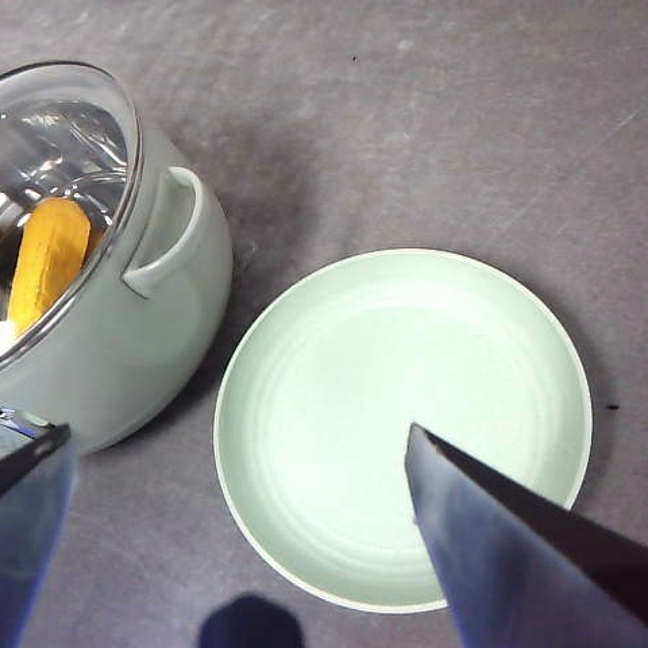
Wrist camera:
**Would lifting the yellow corn seen at x=56, y=239 straight up in the picture leave it on the right side of the image?
A: no
B: yes**
A

**To push the yellow corn seen at x=56, y=239 off the farther of the photo's left and right edges, which side of it do I poke, left or right?
A: right
B: left**
B

